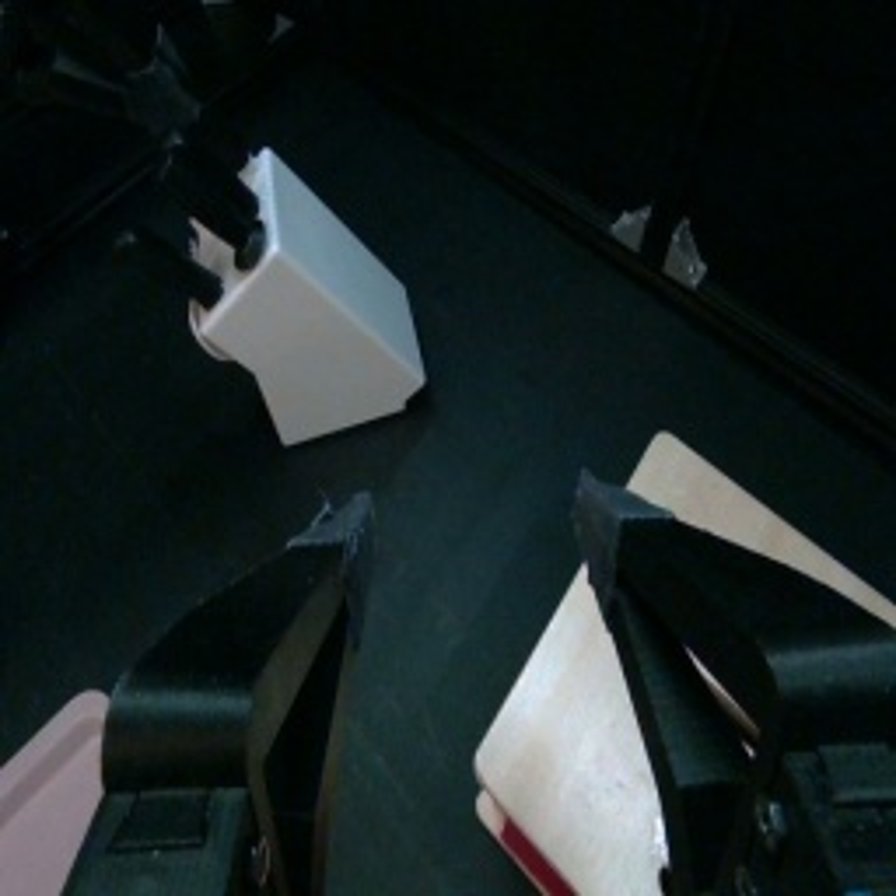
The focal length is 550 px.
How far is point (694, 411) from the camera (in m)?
0.355
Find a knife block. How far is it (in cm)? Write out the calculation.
Position in the image: (327, 337)
Edge pixels: (243, 363), (363, 250)
Apparent span = sqrt((363 - 243)^2 + (363 - 250)^2) = 165 px
Real span ≈ 9.4 cm
Distance = focal length * real span / apparent span = 550 * 9.4 / 165 = 31.3 cm
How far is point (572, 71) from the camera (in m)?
0.366
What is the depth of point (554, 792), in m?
0.187
